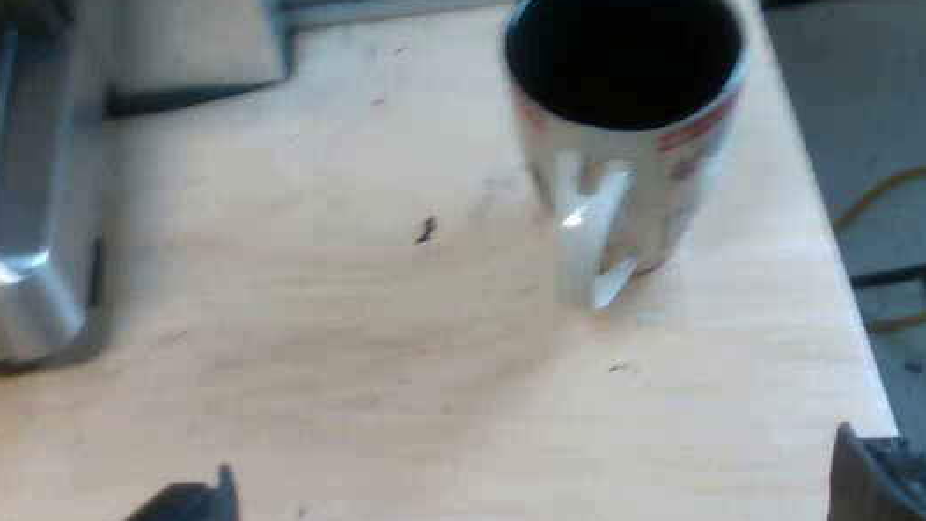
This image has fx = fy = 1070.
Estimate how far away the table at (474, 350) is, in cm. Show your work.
True span ≈ 30.0 cm
Edges: (106, 350), (868, 350)
Span in pixels = 868 - 106 = 762 px
Depth = focal length · true span / span in pixels = 1070 · 30.0 / 762 = 42.1 cm
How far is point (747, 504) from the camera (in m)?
0.378
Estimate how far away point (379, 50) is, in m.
0.523
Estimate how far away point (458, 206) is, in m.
0.466
